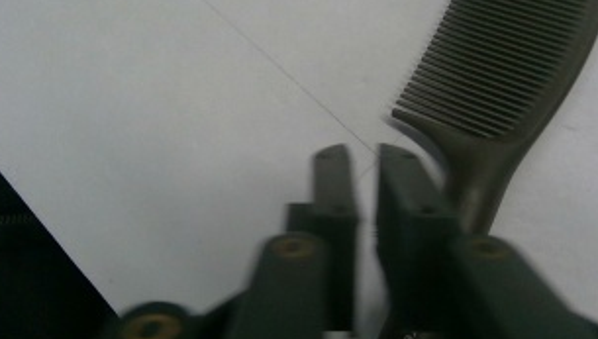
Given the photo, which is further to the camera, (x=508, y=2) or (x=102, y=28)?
(x=102, y=28)

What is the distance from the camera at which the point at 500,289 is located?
61 mm

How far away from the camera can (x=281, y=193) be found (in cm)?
15.9

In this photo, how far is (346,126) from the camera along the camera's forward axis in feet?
0.521

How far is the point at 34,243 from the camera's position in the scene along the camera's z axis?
0.177 m

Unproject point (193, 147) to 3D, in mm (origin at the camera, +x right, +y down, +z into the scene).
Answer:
(-41, -8, 168)

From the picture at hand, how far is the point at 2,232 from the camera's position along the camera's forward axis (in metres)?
0.180

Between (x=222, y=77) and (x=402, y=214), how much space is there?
0.114 meters

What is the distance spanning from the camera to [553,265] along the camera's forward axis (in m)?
0.138

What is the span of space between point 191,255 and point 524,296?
12.6cm

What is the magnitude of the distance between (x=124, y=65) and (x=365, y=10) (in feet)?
0.332

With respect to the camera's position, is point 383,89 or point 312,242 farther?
point 383,89

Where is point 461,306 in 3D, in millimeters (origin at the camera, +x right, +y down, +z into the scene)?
(25, 21, 65)

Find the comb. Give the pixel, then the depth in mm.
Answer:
(506, 44), 147 mm

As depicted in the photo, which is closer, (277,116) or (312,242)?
(312,242)

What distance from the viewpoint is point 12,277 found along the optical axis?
17.7cm

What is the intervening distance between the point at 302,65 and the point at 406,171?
0.287ft

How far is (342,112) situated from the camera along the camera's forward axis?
16.0cm
